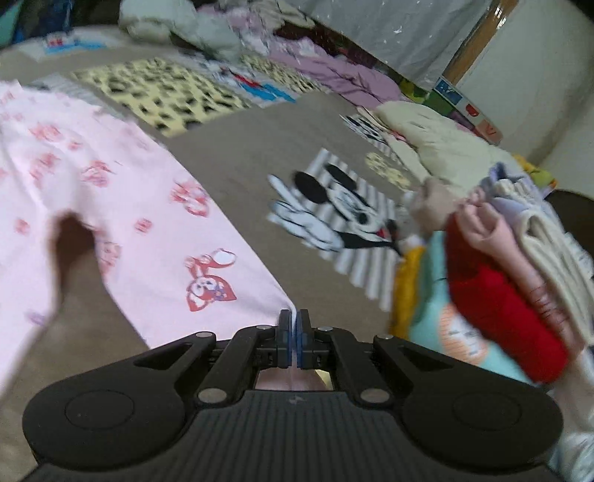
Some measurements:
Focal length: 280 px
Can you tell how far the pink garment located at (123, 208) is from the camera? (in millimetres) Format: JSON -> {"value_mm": 181}
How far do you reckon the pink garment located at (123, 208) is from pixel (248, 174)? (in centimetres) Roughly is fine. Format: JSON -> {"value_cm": 19}
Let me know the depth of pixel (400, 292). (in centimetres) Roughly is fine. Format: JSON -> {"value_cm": 31}
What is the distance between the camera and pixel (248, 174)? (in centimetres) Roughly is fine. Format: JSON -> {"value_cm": 34}
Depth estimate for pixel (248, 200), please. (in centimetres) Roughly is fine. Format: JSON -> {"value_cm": 31}
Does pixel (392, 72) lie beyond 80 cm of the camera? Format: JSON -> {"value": true}
